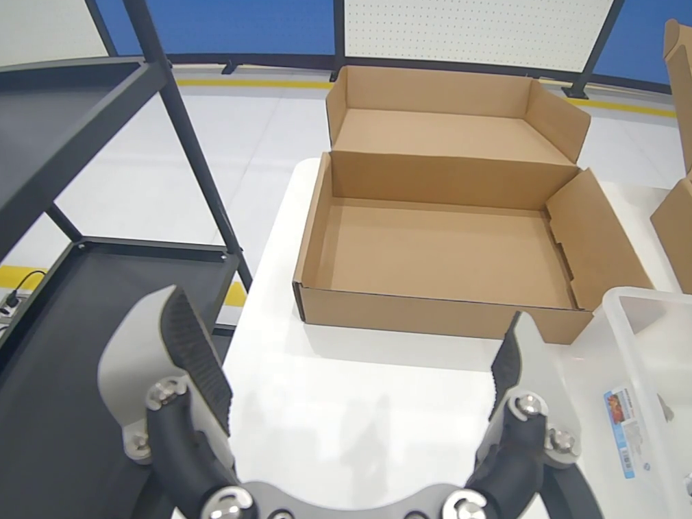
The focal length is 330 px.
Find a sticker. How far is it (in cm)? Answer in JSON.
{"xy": [629, 431], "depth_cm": 20.9}
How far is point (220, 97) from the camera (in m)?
1.777
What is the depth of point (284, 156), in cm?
148.5
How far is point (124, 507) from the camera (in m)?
0.073
